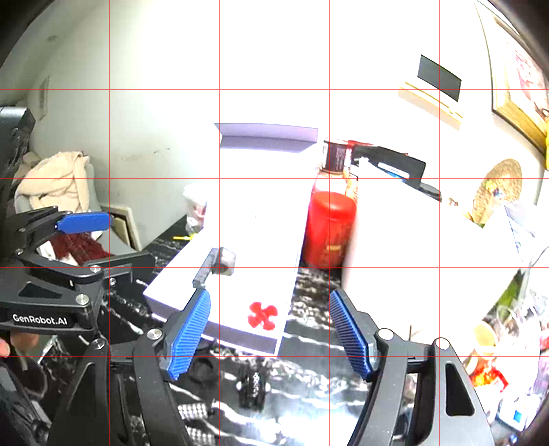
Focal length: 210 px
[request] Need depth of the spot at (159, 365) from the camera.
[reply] From the lens, the spot at (159, 365) is about 5.5 cm away.
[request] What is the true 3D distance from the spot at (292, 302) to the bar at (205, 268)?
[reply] A string stretched from the spot at (292, 302) to the bar at (205, 268) would measure 18.2 cm.
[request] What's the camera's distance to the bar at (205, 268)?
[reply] The bar at (205, 268) appears at a camera distance of 40.3 cm.
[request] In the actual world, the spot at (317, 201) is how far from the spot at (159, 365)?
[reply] The spot at (159, 365) lies at a distance from the spot at (317, 201) of about 38.5 cm.
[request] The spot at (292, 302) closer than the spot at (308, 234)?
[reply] yes
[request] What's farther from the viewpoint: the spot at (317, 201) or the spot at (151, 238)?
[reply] Between the spot at (317, 201) and the spot at (151, 238), the more distant from the lens is the spot at (151, 238).
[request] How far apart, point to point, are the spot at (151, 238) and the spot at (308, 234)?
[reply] distance from the spot at (151, 238) to the spot at (308, 234) is roughly 80.5 cm
